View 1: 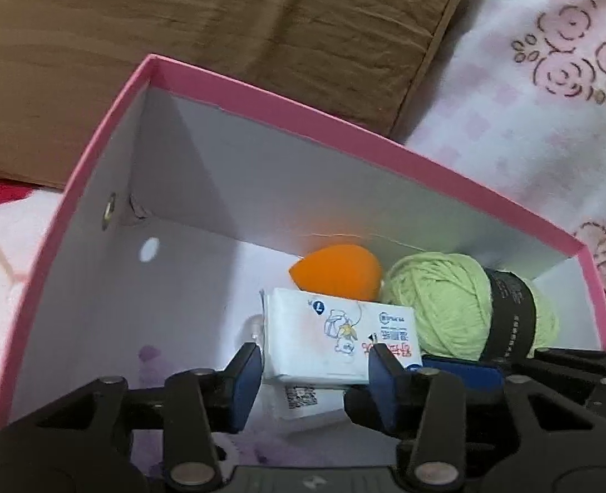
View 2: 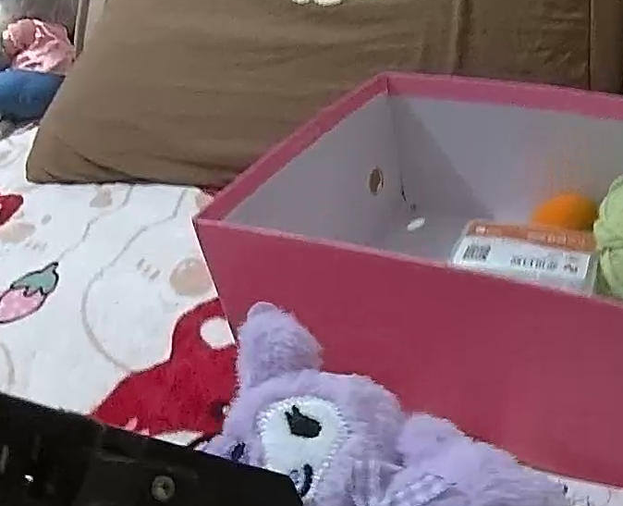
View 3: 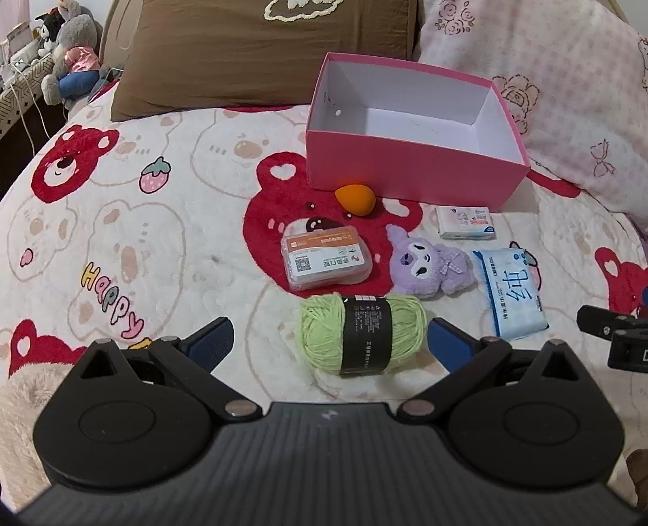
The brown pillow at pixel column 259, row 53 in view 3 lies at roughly 46.5 cm from the camera.
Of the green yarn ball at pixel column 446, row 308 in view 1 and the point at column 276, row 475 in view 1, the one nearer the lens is the point at column 276, row 475 in view 1.
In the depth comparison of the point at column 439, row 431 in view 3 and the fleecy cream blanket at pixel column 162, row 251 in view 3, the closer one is the point at column 439, row 431 in view 3.
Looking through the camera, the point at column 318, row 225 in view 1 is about 23.3 cm away.
